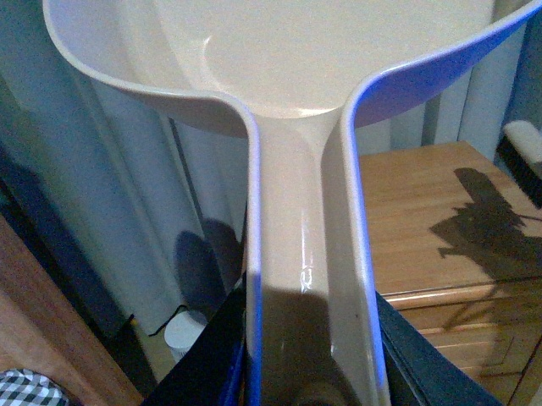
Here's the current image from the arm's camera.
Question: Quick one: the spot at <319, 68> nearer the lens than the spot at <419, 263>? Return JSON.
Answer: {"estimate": true}

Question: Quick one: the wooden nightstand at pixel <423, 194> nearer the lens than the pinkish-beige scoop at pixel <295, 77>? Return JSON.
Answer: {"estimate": false}

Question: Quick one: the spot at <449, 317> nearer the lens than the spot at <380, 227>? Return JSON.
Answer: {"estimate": true}

